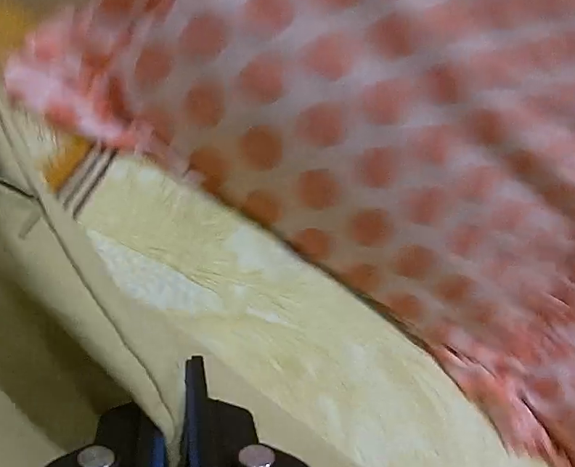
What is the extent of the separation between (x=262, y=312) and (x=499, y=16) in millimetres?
254

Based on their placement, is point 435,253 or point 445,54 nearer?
point 445,54

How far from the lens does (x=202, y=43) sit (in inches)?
9.83

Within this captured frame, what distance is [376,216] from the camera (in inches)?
11.69

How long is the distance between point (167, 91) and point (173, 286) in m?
0.128

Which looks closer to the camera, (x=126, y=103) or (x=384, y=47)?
(x=384, y=47)

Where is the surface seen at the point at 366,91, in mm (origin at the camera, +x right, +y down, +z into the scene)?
(52, -87, 264)

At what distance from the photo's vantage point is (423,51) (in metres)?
0.259

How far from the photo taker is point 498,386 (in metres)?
0.359

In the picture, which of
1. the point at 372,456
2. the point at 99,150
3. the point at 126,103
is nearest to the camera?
the point at 372,456

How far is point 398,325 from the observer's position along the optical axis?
344 millimetres

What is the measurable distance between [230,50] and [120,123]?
3.54 inches

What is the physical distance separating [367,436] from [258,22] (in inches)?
9.83

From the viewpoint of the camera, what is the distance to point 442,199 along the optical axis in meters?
0.297

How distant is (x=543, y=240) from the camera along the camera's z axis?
1.083ft

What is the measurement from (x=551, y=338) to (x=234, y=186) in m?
0.382

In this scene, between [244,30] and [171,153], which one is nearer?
[244,30]

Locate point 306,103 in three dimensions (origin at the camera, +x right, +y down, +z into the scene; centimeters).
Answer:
(1.4, -7.8, 26.4)

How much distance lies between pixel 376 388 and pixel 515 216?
16.7 cm

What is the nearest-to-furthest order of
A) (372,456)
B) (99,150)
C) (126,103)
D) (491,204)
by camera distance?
(372,456)
(99,150)
(126,103)
(491,204)

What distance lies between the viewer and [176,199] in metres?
0.269

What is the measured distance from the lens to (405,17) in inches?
9.85

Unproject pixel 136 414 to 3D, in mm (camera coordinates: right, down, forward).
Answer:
(-30, 38, 83)
